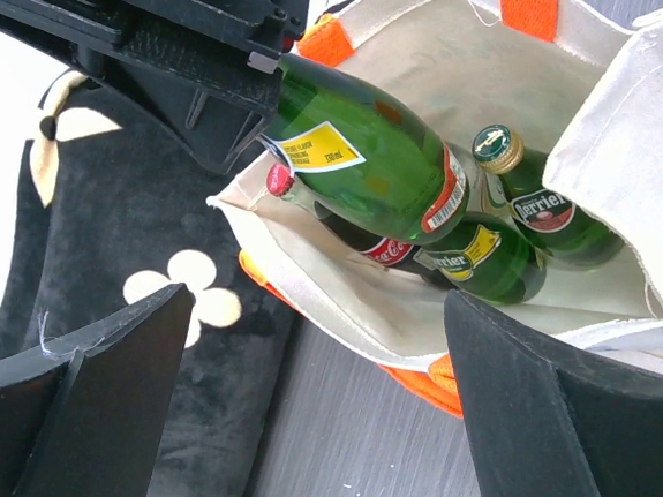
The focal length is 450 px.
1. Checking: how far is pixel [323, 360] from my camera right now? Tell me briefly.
Maybe 57.8 cm.
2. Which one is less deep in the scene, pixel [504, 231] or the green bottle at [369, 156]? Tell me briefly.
The closer one is the green bottle at [369, 156].
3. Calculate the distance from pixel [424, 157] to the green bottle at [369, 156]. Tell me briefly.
It's about 3.5 cm.
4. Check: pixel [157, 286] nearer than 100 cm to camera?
Yes
